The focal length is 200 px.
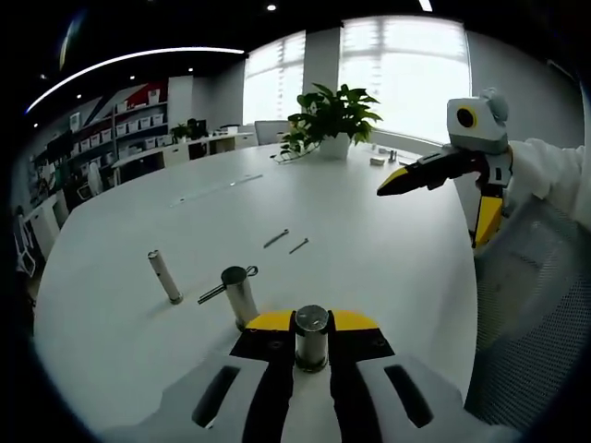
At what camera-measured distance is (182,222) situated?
0.311 m

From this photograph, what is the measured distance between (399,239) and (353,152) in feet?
3.054

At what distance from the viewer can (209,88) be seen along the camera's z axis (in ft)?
12.974

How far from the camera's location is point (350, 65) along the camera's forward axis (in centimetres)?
198.7

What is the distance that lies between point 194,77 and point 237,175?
18.336ft

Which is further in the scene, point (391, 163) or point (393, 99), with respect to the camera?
point (393, 99)

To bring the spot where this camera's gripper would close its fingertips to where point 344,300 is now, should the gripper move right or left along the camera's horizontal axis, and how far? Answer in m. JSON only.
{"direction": "right", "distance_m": 0.034}

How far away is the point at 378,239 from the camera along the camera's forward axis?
0.295 metres

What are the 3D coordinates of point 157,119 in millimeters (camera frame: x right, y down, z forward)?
(-3603, -2532, 3090)

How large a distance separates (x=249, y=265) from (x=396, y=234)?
23.8 cm

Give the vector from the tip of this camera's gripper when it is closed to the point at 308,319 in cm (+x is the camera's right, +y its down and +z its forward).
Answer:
(-0.3, -0.3, -1.0)

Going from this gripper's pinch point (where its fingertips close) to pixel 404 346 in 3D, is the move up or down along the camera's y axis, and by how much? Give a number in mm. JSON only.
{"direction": "down", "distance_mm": 53}

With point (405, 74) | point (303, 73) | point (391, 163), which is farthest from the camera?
point (303, 73)

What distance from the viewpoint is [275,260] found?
0.243 m

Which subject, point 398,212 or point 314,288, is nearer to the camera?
point 314,288

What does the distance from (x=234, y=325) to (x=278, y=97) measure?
3.749 m

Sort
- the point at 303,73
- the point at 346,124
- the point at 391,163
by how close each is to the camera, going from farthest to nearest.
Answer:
the point at 303,73
the point at 391,163
the point at 346,124

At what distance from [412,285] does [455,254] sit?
0.136m

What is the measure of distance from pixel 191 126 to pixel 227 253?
136.02 inches

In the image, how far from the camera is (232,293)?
125 millimetres

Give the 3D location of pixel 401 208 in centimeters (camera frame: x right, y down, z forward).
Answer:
(21.0, -4.0, 40.8)

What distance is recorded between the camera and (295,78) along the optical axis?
2.622 metres

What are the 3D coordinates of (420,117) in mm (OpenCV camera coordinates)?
(1343, -1297, 1806)

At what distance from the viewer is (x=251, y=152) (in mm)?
989

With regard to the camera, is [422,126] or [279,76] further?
[279,76]

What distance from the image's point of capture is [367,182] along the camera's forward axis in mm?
564

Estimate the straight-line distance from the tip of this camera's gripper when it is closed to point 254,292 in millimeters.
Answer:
102
